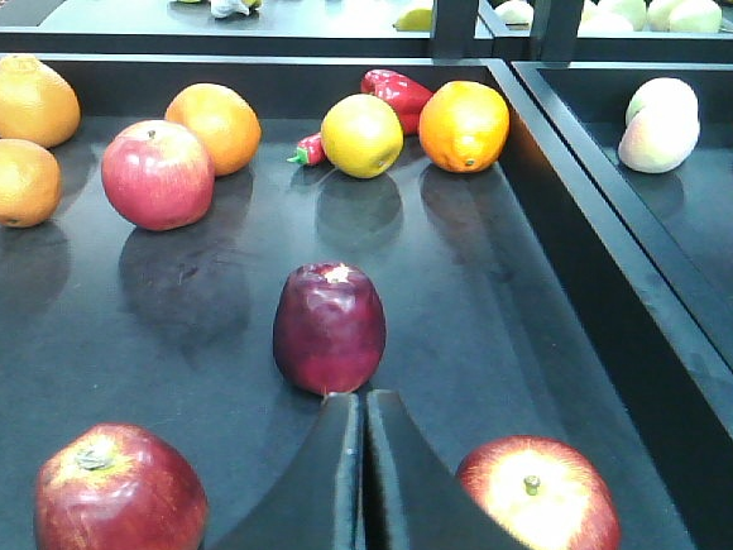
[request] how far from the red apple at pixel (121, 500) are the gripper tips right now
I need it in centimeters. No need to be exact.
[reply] 19cm.
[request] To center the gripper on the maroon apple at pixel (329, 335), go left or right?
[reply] Left.
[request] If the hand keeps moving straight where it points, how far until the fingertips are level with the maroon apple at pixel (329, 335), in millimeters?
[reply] 239mm.
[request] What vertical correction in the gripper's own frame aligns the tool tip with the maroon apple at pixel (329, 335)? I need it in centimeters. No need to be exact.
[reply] Down 9cm.
